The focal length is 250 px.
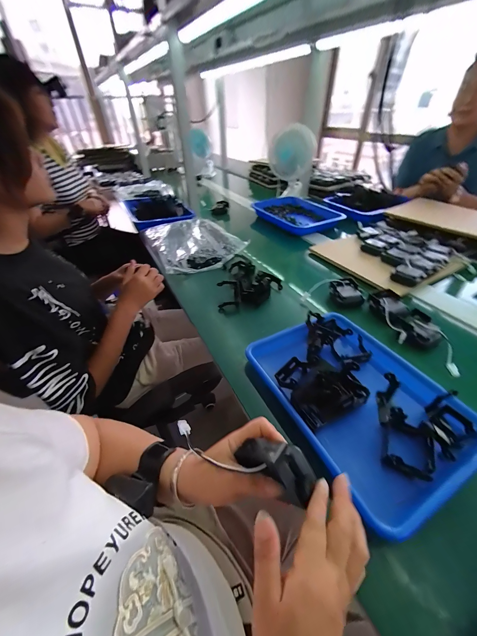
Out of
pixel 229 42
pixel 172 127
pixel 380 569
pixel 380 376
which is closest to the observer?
pixel 380 569

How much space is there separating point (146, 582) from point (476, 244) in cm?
117.7

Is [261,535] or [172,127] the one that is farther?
[172,127]

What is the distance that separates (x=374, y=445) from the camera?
0.36 metres

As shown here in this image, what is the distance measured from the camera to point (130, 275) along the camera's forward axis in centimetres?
65.4

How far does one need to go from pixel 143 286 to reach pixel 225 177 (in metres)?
1.75

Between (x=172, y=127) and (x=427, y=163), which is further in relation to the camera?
(x=172, y=127)

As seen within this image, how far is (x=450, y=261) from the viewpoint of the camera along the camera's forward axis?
0.74m

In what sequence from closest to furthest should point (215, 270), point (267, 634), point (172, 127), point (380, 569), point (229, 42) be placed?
point (267, 634), point (380, 569), point (215, 270), point (229, 42), point (172, 127)

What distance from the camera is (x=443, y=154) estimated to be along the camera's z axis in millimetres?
1209

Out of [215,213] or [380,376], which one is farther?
[215,213]

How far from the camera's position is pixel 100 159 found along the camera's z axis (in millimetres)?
2237

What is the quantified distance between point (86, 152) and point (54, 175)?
118.6 centimetres

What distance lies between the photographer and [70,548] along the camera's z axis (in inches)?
7.15

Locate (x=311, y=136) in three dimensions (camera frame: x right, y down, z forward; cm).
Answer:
(31.7, -78.6, 107.5)

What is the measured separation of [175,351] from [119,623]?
0.63 meters

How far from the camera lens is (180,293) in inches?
25.89

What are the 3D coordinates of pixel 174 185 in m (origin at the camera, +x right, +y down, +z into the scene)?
(-0.642, -1.327, 2.476)

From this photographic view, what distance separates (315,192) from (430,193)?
21.00 inches

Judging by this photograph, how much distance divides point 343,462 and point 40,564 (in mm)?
339

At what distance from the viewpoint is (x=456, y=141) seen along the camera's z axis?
45.37 inches

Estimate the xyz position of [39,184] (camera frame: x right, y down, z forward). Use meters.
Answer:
(-0.395, -0.266, 0.493)

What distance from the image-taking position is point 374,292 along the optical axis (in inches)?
24.71
